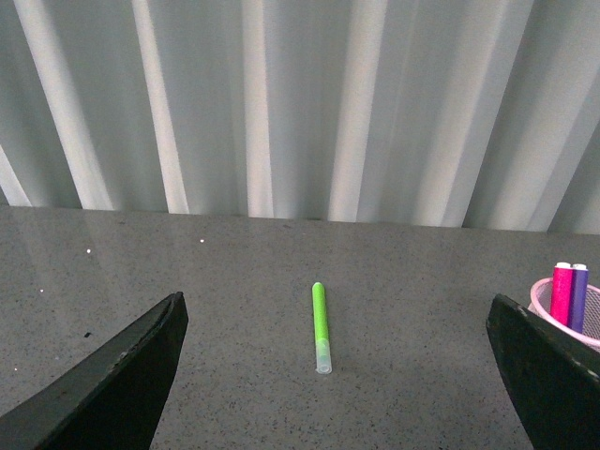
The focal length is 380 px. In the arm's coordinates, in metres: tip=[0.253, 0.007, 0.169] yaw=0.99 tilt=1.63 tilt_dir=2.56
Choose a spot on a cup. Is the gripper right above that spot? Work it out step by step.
Cup: pixel (592, 319)
Going straight down, the gripper lands: below the image
Error right in the image ≈ 0.313 m
Error up in the image ≈ 0.235 m
Image right, in the arm's axes = (cos(yaw), sin(yaw)) = (cos(0.99), sin(0.99)) = (0.549, 0.836)
Image up, in the arm's axes = (-sin(yaw), cos(yaw)) = (-0.836, 0.549)
Move = error right × image right + error up × image up = 0.313 × (0.549, 0.836) + 0.235 × (-0.836, 0.549) = (-0.025, 0.391) m
Goal = tip + move = (0.253, 0.007) + (-0.025, 0.391) = (0.228, 0.398) m
Length of the move = √((-0.025)² + 0.391²) = 0.392 m
Lined up (within 0.02 m)? 0.392 ≥ 0.02, so no
